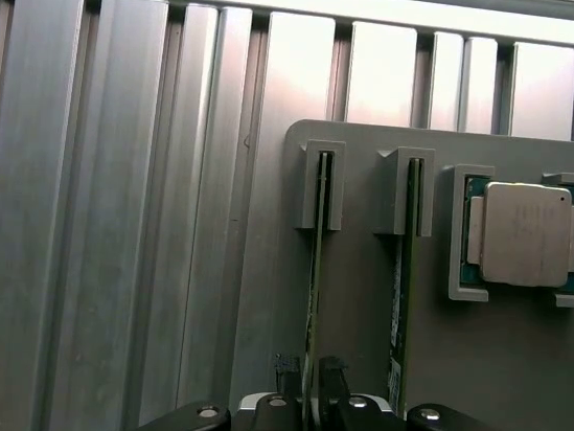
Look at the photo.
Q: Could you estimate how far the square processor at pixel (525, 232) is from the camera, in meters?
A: Approx. 0.172 m
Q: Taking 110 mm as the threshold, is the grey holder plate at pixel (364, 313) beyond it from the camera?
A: Yes
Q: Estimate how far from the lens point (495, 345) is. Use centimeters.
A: Approx. 18.3 cm
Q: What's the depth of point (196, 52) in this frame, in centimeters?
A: Approx. 19.2 cm
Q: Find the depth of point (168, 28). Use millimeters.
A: Approx. 194 mm
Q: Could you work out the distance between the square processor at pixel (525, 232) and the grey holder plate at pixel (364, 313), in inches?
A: Approx. 3.0 in
